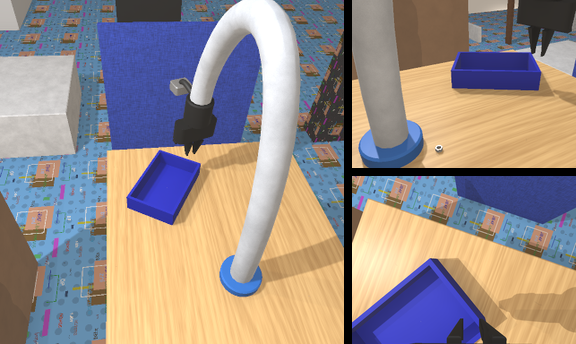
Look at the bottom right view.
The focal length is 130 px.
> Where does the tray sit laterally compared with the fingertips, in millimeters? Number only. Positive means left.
+81
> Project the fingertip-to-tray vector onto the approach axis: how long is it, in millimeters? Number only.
70
